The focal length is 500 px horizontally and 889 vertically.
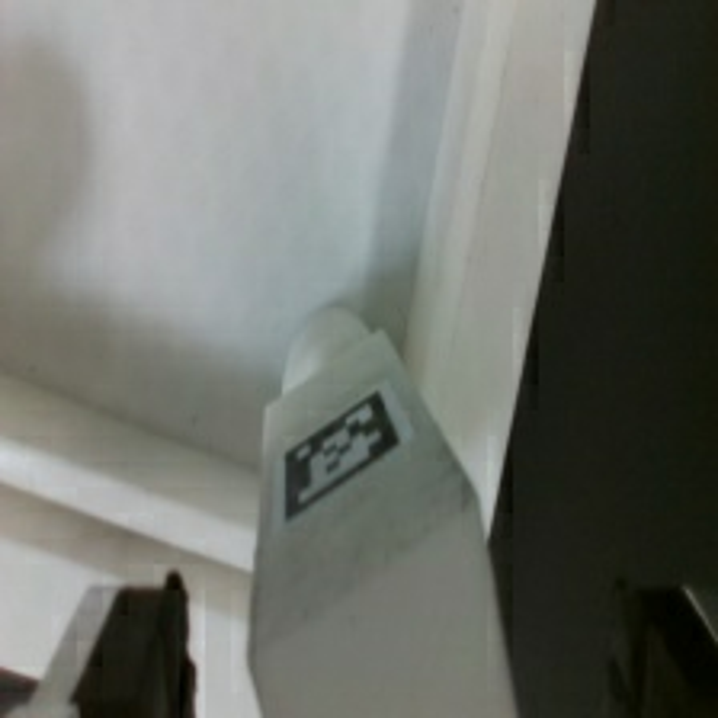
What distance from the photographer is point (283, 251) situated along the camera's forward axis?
0.507ft

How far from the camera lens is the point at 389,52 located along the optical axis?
0.498 feet

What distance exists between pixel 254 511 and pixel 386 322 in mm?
52

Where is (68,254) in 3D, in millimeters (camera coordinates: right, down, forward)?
(-85, -16, 147)

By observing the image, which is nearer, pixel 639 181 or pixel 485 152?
pixel 485 152

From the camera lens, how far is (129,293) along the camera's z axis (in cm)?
15.0

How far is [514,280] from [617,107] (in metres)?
0.060

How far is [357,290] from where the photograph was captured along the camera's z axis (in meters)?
0.159

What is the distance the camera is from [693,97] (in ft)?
0.559

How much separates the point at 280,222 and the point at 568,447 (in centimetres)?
10.9

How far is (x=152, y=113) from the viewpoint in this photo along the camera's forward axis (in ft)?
0.476

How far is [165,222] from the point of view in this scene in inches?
5.87

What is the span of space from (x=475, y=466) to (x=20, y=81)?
5.53 inches

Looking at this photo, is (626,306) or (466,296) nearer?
(466,296)

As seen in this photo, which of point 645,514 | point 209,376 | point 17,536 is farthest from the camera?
point 645,514

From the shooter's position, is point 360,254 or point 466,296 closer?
point 466,296

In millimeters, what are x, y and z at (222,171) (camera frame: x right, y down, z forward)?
(-42, -30, 149)

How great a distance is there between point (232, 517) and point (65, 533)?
42 millimetres

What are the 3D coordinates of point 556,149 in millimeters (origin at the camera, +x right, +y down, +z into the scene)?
(51, -31, 136)

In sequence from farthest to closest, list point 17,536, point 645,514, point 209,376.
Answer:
point 645,514 → point 209,376 → point 17,536

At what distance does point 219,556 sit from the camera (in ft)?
0.463

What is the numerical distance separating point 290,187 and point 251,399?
39mm

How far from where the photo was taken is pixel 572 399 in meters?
0.176
